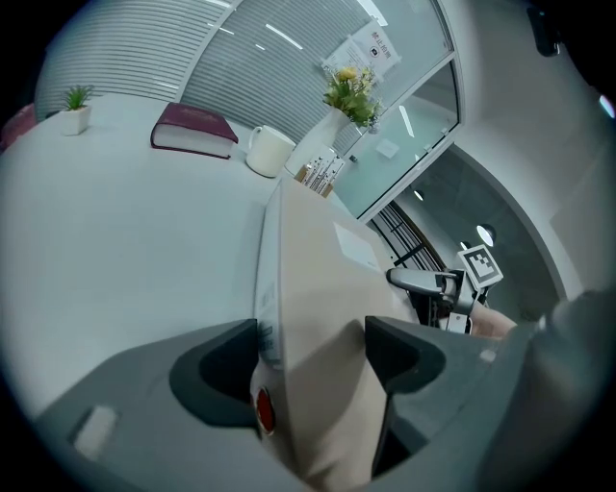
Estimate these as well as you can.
Tell me which of the spot at pixel (214, 209) and the spot at pixel (228, 272) sits nearer to the lens. Answer: The spot at pixel (228, 272).
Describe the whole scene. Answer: A gripper's two dark-tipped jaws are around a pale box at a white table in an indoor room. A book, a mug, a small potted plant and a vase of flowers stand on the table. Behind them are glass panels with blinds, and another gripper-like device with a square marker is off to the right.
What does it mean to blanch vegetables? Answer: Boil them briefly, then cool them in ice water
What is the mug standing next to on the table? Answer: The mug is between the dark red book and the white vase of flowers.
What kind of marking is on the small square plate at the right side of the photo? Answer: It has a black and white blocky pattern, like a printed visual marker.
Is the point at (309, 287) farther from the camera than the spot at pixel (235, 255), or is it the other way around? Answer: The spot at pixel (235, 255).
I need to know: is the spot at pixel (430, 157) over 20 in from the camera? True or false? Answer: True.
